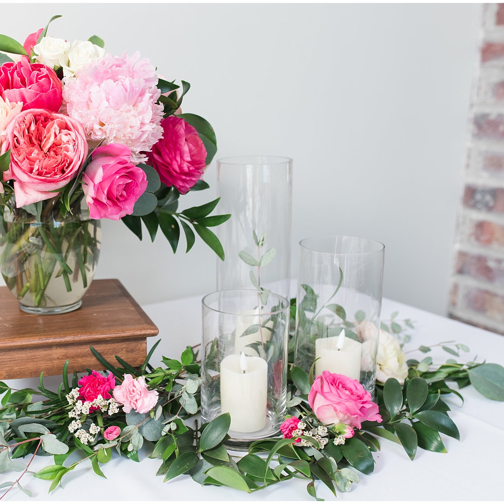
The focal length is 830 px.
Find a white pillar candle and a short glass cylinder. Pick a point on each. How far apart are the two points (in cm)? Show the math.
White pillar candle: at (245, 392), depth ≈ 81.6 cm
Short glass cylinder: at (339, 307), depth ≈ 88.8 cm
Difference in the image plane ≈ 13.5 cm
Depth difference = 88.8 − 81.6 = 7.2 cm
Distance = √(difference in the image plane² + depth difference²) = √(13.5² + 7.2²) = 15.3 cm
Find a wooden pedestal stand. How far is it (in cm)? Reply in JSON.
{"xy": [45, 335], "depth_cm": 90.2}
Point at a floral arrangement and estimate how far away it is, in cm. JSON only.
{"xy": [42, 154], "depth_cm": 78.0}
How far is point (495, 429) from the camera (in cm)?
88.9
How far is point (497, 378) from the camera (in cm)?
95.9
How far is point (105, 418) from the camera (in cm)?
86.3
